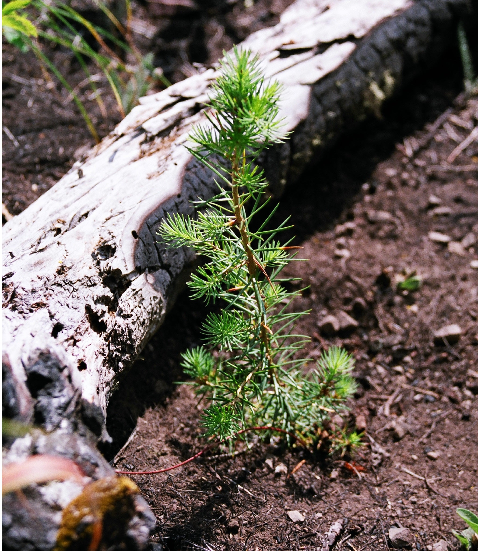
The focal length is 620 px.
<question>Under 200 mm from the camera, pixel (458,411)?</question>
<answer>No.</answer>
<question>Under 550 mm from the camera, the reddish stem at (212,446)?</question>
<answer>Yes.</answer>
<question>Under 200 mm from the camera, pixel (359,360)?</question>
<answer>No.</answer>
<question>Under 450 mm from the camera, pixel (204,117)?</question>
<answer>Yes.</answer>
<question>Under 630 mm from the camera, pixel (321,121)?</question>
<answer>Yes.</answer>
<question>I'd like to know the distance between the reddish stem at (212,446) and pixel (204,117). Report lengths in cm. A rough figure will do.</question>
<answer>17</answer>
